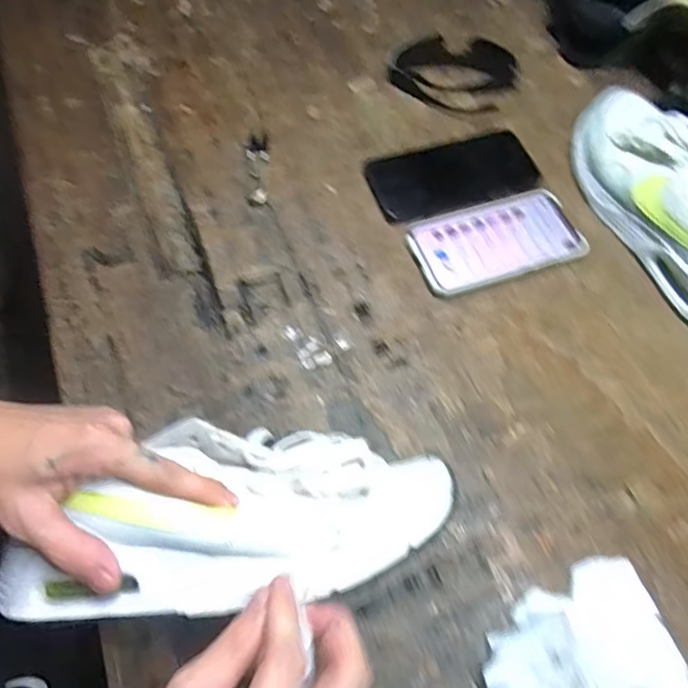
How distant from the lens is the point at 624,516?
0.400 meters

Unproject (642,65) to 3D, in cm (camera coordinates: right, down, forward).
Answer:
(34.0, -31.8, 61.4)

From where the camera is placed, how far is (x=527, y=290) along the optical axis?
492mm

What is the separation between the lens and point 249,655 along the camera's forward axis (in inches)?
9.80

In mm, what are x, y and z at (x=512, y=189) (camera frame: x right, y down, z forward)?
(169, -155, 538)

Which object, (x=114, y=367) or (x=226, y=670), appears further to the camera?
(x=114, y=367)

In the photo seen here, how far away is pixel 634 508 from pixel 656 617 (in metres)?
0.079

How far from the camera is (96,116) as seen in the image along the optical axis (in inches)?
22.71

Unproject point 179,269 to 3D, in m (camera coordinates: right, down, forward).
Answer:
(-0.149, -0.067, 0.484)

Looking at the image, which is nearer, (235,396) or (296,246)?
(235,396)

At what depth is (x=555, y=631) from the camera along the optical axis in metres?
0.345

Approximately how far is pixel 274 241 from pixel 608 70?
46.3cm

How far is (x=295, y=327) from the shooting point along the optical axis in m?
0.462

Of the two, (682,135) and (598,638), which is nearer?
(598,638)

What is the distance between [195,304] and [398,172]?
245 mm

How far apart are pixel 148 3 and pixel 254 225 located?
0.409 meters

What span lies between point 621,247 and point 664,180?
71mm

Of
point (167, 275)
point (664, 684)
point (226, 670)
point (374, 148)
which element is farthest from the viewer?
point (374, 148)

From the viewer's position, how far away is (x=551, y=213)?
0.523 metres

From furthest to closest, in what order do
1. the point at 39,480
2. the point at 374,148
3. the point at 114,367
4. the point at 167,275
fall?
1. the point at 374,148
2. the point at 167,275
3. the point at 114,367
4. the point at 39,480

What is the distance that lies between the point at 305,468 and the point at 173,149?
0.381 metres

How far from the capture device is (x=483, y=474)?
0.413 metres

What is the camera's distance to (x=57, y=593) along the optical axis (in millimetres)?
291
